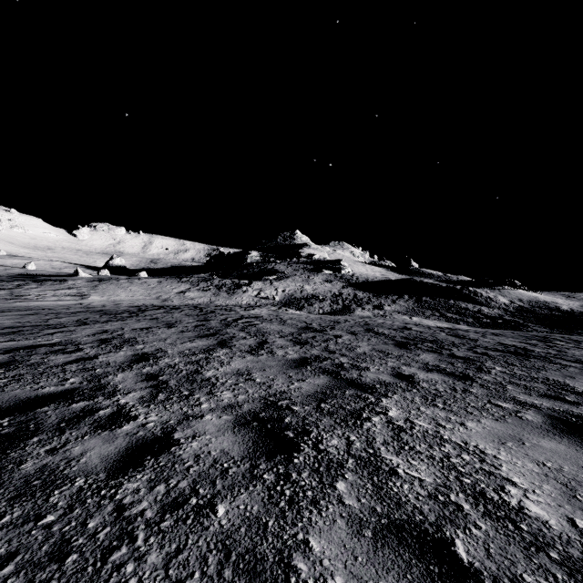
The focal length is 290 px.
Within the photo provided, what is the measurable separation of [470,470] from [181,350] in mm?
5928

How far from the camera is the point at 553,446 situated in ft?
8.47

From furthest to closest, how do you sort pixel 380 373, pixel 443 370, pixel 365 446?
1. pixel 443 370
2. pixel 380 373
3. pixel 365 446

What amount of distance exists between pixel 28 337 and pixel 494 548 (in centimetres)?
969

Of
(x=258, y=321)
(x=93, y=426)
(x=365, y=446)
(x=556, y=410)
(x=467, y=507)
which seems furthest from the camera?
(x=258, y=321)

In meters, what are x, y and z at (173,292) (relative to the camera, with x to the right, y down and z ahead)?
(-11.46, 0.13, 28.31)

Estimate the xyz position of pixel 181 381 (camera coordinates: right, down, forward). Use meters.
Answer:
(-1.62, 1.33, 4.31)

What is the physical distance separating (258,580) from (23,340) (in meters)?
8.59

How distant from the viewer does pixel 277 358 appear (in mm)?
6184

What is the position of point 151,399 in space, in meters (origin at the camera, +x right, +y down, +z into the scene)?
(-1.70, 1.31, 3.54)

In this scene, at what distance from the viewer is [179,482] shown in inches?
73.8

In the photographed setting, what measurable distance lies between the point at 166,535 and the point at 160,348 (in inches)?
231

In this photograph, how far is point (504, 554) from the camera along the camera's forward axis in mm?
1326

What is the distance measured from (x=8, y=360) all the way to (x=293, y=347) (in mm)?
5627

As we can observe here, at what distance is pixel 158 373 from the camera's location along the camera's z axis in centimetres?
463

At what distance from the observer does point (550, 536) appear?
146 centimetres

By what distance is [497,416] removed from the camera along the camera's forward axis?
333 centimetres

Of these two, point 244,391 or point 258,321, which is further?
point 258,321

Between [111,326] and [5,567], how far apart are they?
10.0 metres

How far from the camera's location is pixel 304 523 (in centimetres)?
150

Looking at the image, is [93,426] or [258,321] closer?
[93,426]

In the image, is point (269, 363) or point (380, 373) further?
point (269, 363)

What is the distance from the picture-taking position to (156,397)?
3602 mm
